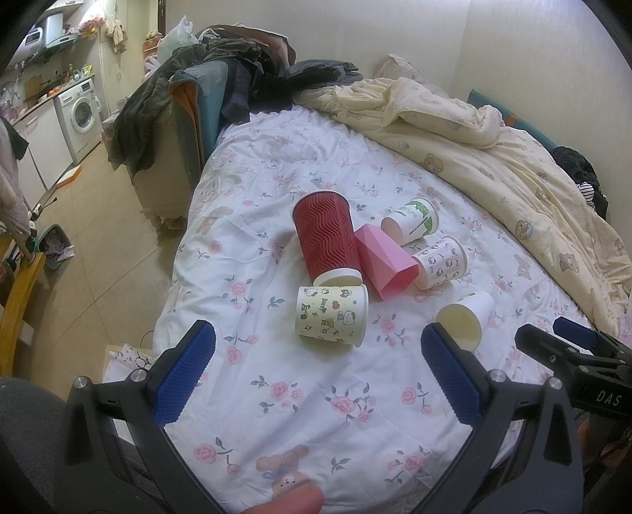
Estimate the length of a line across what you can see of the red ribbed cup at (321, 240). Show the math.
Physical size ≈ 6.7 cm
Edges: (300, 245), (353, 234)
Size in the image = √((353 − 300)² + (245 − 234)²) = 54 px
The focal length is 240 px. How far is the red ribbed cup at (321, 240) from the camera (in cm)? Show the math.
Depth = focal length × physical size / size in the image = 240 × 6.7 / 54 = 29.8 cm
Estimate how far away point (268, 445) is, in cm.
16.9
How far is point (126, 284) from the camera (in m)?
0.765
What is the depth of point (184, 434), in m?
0.151
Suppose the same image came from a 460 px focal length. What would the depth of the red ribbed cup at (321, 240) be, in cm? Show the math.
Depth = focal length × physical size / size in the image = 460 × 6.7 / 54 = 57.1 cm
